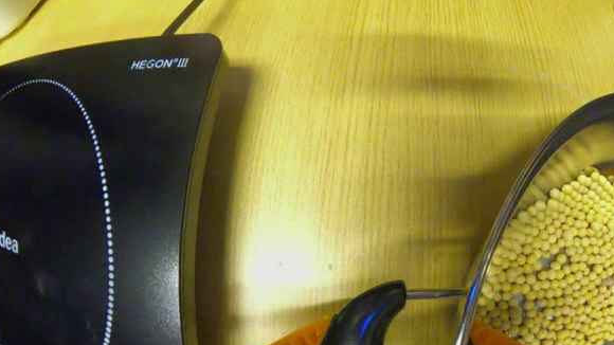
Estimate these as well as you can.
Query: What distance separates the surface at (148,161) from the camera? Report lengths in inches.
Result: 5.3 inches
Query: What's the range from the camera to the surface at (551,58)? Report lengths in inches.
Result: 7.4 inches
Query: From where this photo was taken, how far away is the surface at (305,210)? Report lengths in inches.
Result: 6.7 inches
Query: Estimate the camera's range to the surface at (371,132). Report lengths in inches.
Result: 7.0 inches
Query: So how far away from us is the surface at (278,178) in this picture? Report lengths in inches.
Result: 6.9 inches
